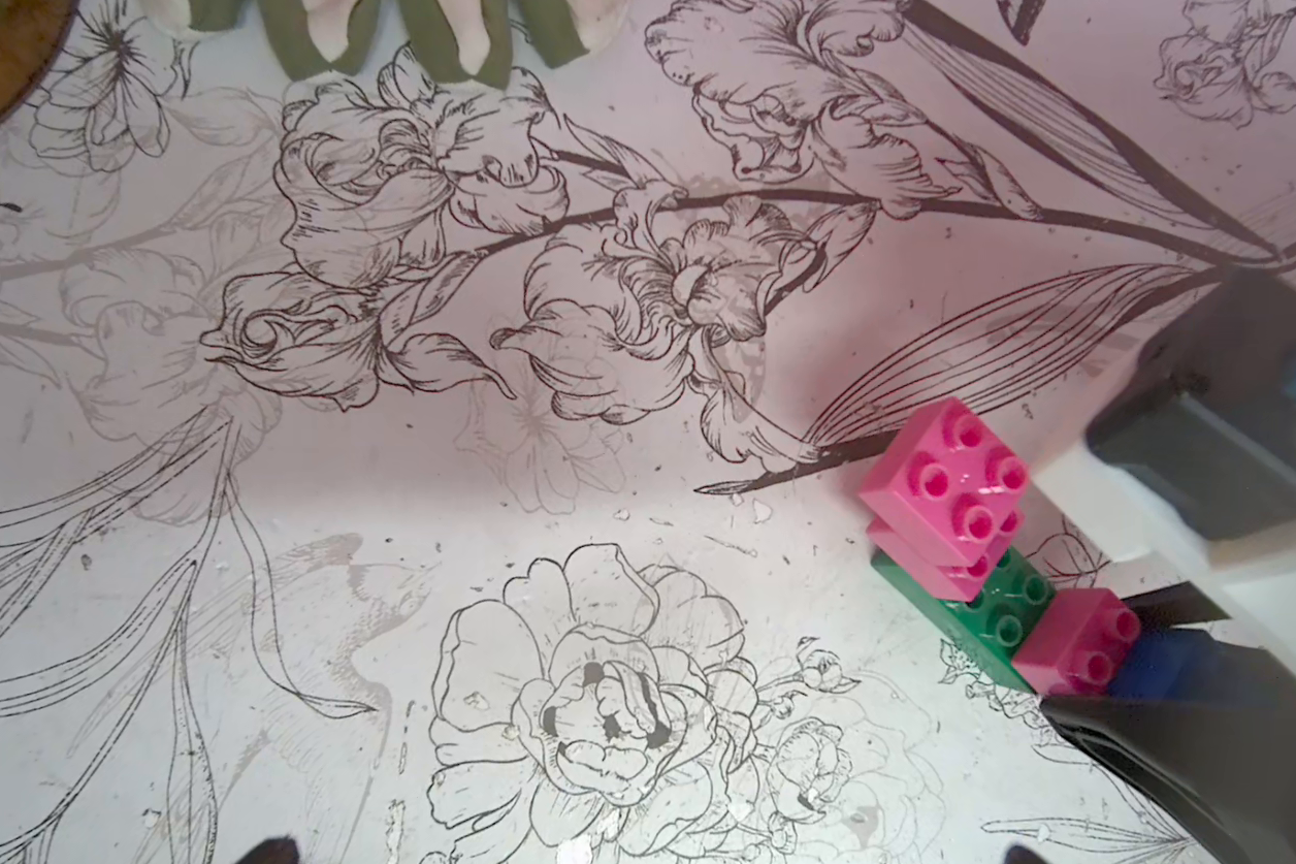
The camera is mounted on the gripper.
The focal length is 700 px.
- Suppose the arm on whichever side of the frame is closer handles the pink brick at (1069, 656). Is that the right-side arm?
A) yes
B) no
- A
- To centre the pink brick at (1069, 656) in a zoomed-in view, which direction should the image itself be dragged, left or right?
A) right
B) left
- B
